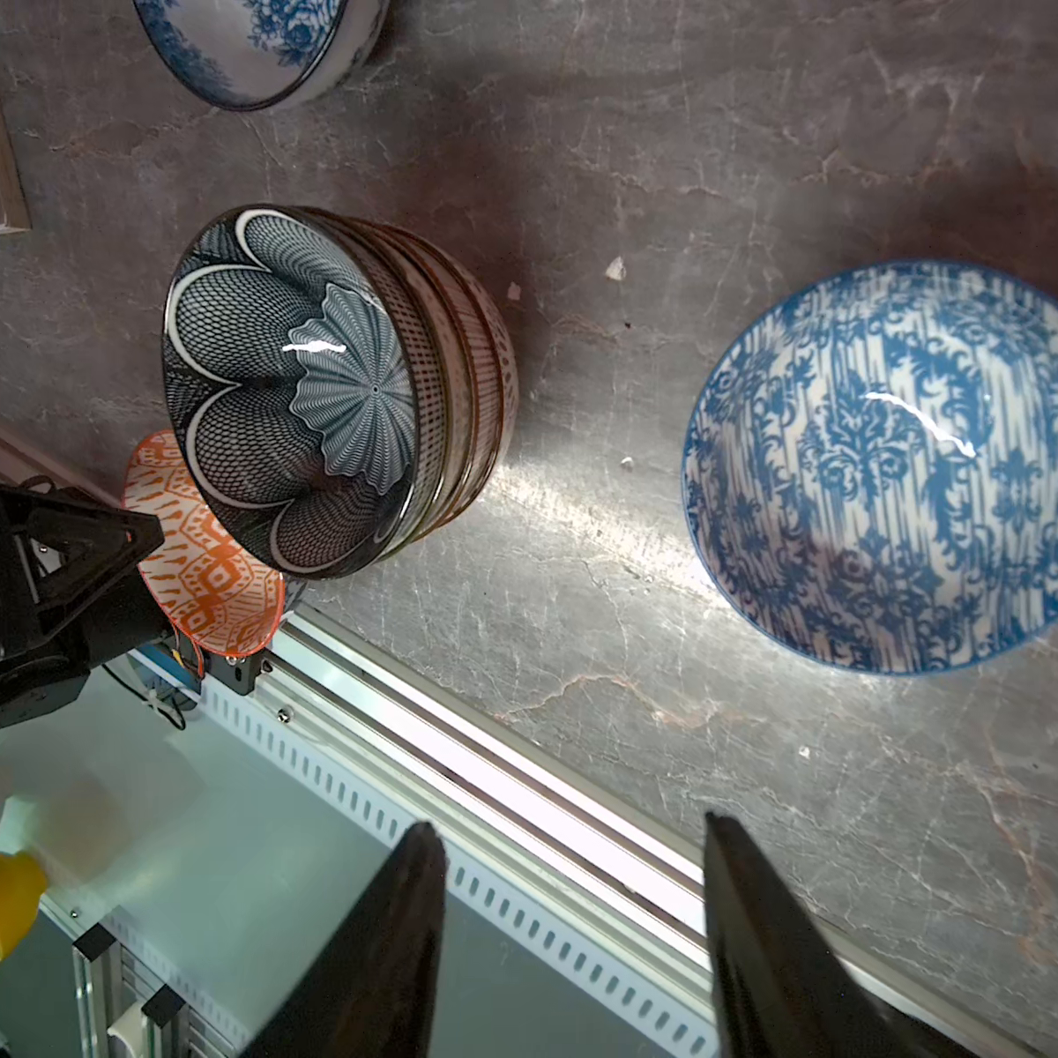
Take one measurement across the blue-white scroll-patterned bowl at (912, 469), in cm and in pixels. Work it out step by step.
Actual size ≈ 11.6 cm
Edge pixels: (875, 265), (942, 672)
Size in pixels = sqrt((942 - 875)^2 + (672 - 265)^2) = 412 px
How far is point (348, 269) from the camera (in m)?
0.199
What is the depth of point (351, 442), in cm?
24.4
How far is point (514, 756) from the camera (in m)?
0.342
